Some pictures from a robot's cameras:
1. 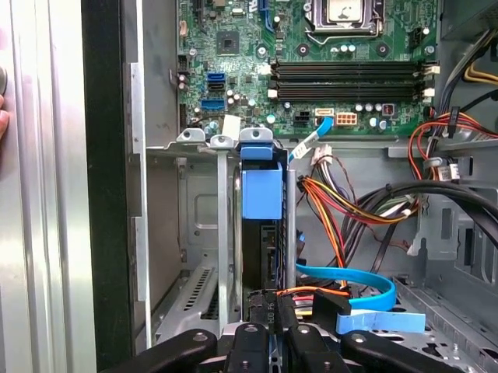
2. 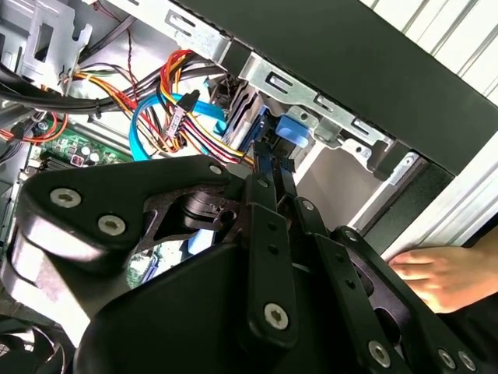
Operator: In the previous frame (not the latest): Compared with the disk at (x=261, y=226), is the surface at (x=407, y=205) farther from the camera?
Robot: Yes
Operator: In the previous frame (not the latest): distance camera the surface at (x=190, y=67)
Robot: 11.8 inches
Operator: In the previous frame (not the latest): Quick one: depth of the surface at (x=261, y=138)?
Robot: 6.3 inches
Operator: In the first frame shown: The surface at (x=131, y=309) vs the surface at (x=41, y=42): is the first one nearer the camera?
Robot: Yes
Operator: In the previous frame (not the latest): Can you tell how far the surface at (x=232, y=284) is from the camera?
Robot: 6.9 inches
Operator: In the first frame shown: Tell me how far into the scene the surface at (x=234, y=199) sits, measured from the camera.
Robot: 6.8 inches
